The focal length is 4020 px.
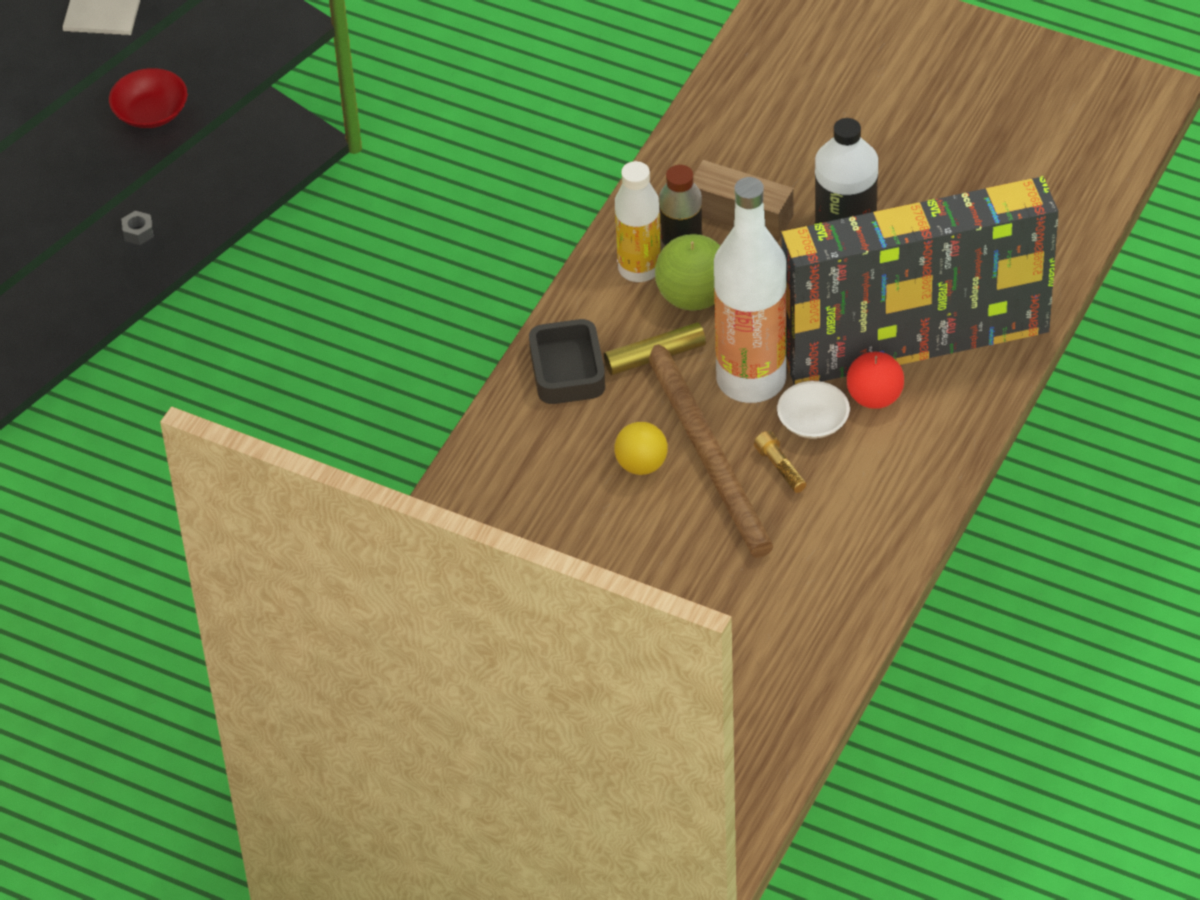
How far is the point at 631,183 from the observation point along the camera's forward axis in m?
4.371

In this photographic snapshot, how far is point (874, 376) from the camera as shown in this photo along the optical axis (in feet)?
14.146

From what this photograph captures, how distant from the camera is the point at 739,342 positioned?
4290 millimetres

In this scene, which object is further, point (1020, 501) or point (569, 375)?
point (1020, 501)

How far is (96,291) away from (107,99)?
0.262 meters

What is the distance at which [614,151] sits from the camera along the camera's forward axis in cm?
544.9

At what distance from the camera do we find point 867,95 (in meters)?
4.651

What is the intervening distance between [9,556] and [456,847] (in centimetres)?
122.7

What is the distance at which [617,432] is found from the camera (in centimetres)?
434.5

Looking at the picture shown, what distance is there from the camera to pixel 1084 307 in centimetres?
445.0

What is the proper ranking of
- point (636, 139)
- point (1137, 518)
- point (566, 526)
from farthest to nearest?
point (636, 139) > point (1137, 518) > point (566, 526)

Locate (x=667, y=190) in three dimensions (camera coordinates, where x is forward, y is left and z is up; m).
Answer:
(4.435, -0.074, 0.286)

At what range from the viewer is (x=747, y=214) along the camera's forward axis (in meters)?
4.166

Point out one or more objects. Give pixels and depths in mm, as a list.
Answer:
- bottle (637, 224): 4408 mm
- bolt (779, 460): 4287 mm

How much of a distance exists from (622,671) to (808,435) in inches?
29.12

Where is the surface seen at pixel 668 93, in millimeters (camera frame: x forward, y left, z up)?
(5515, -94, 489)

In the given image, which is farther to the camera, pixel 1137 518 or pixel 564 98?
pixel 564 98

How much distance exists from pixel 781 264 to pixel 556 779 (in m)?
0.694
